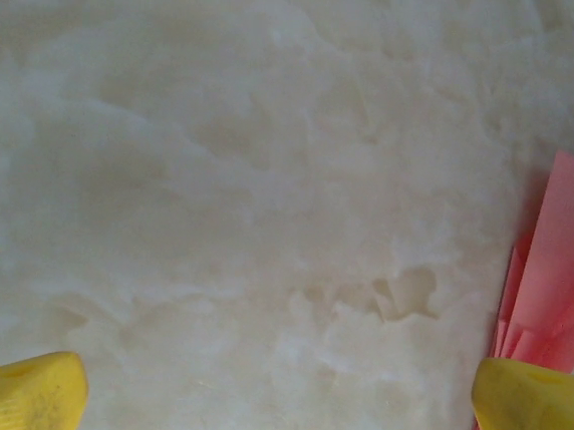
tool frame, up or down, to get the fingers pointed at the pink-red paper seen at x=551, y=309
down
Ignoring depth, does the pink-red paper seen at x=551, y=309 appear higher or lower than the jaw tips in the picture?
higher
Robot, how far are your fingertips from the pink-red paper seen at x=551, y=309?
20.4 cm
